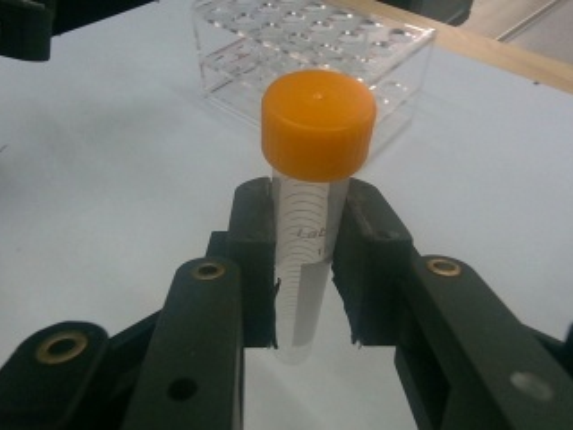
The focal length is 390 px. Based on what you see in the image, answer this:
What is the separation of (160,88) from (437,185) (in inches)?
9.56

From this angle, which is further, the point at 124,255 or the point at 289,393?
the point at 124,255

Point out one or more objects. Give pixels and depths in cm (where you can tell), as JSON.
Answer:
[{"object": "tube", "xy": [312, 180], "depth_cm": 6.7}, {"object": "clear plastic rack", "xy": [317, 45]}]

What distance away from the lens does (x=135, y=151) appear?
28.4 cm

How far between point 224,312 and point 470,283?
0.140 feet

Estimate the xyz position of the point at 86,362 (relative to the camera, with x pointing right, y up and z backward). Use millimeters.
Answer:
(-29, -21, -54)

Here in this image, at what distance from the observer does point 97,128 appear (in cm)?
30.1

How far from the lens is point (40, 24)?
0.541 ft

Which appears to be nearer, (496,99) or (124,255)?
(124,255)

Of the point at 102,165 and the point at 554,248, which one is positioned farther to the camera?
the point at 102,165

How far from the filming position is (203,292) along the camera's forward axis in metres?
0.066

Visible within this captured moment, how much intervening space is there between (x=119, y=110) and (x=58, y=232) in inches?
5.00

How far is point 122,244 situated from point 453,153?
0.235 metres

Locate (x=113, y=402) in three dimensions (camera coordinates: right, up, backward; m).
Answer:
(-0.027, -0.029, -0.060)

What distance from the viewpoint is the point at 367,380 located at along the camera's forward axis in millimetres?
181

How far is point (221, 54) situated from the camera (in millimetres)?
299

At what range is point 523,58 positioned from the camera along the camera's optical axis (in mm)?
416

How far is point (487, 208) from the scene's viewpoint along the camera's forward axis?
0.251 meters
